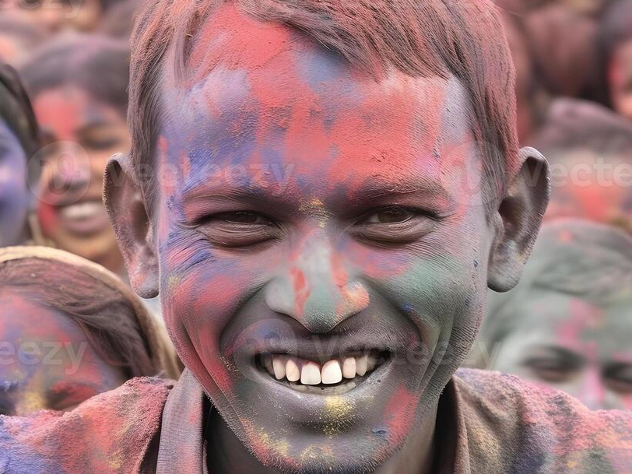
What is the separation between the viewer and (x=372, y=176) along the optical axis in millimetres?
2315

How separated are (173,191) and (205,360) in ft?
0.84

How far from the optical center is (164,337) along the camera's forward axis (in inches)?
161

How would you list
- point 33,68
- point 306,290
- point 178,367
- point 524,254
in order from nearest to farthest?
point 306,290 < point 524,254 < point 178,367 < point 33,68

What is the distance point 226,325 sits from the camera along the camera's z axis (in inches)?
93.6

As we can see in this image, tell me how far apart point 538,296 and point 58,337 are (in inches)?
75.5

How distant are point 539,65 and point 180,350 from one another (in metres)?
6.11

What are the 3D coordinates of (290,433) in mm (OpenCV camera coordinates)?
(-36, 282, 2355)

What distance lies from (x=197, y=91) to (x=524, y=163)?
573 mm

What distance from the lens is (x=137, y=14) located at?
2842 millimetres

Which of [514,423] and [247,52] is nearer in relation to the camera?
[247,52]

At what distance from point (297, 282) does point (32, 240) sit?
354 centimetres

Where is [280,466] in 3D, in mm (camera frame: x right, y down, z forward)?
(-51, 330, 2364)

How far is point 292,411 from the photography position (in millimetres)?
2349

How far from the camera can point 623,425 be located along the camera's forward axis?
282 cm

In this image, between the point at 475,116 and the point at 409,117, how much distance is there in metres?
0.17

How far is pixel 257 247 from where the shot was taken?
7.74ft

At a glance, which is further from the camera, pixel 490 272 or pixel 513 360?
pixel 513 360

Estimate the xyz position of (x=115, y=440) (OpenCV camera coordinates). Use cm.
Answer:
(-33, 33, 267)

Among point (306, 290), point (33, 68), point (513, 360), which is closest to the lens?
point (306, 290)

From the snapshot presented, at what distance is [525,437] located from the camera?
9.10ft

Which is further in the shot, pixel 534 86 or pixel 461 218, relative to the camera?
pixel 534 86

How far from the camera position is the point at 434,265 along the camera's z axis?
2390 millimetres
